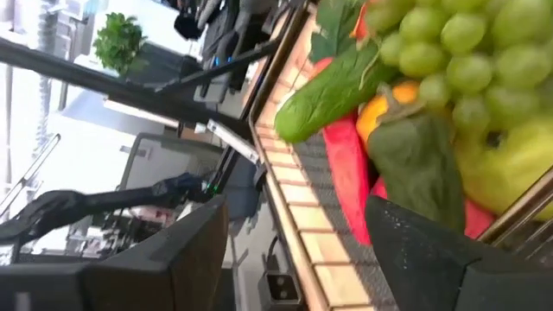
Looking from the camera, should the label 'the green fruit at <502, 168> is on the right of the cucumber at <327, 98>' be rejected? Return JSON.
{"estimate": "no"}
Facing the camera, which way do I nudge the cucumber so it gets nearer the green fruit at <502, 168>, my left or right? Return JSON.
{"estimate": "left"}
